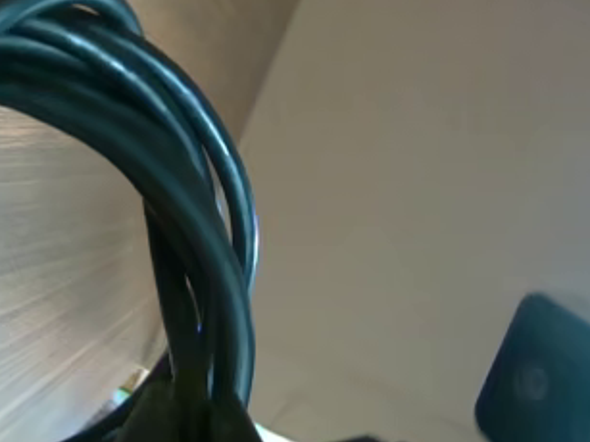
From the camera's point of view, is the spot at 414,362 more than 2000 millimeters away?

No

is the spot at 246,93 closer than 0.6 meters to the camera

No

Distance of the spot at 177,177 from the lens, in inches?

4.0 inches

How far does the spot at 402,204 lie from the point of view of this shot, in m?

0.885 meters

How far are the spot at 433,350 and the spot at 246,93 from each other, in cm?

43.7 centimeters

